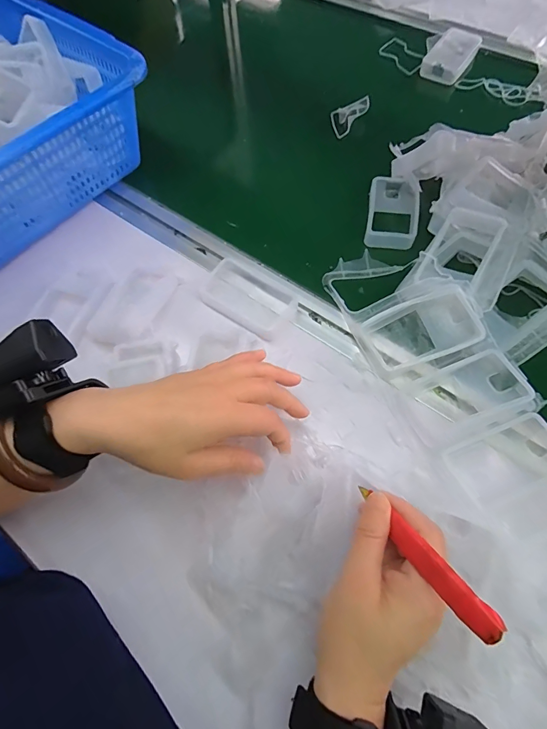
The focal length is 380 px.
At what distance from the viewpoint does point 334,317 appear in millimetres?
390

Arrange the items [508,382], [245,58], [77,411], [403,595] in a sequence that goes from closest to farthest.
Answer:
[403,595], [77,411], [508,382], [245,58]

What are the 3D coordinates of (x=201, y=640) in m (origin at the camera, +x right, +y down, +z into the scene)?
(-0.052, 0.197, 0.272)

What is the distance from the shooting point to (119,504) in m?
0.312

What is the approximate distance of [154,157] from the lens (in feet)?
3.523

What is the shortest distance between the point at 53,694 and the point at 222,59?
1155 mm

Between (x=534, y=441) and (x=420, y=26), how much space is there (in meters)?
0.690

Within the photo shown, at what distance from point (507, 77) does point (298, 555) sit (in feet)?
2.352

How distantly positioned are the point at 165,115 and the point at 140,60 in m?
0.736

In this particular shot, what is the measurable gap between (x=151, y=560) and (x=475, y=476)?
0.858ft

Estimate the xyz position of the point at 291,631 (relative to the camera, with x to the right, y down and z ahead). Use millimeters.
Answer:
(13, 188, 269)

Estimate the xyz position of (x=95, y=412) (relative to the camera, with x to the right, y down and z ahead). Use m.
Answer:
(-0.113, 0.030, 0.241)

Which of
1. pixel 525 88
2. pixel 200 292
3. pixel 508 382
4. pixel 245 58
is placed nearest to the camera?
pixel 508 382

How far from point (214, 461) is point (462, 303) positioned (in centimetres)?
25.2

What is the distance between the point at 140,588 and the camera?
290mm

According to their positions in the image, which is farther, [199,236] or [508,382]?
[199,236]

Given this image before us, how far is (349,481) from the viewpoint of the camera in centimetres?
28.7

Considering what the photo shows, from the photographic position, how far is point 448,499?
287 millimetres

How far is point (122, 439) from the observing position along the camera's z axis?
0.772 feet

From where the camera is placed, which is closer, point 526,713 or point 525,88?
point 526,713

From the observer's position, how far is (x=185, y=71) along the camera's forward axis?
962 millimetres

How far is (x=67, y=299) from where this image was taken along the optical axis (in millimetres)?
398

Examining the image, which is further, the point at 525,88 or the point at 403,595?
the point at 525,88
